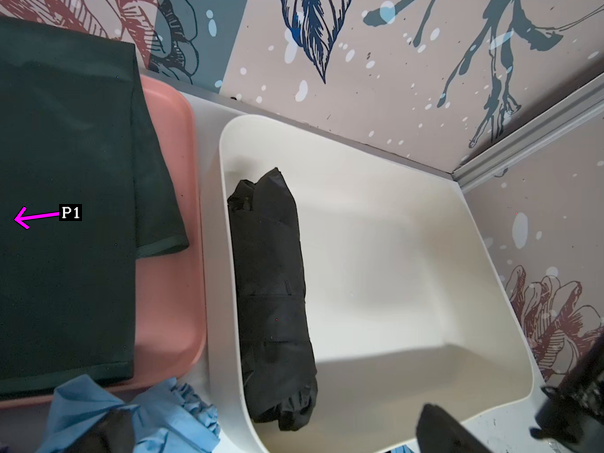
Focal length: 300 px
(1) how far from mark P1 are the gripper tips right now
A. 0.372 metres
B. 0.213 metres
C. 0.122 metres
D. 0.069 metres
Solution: B.
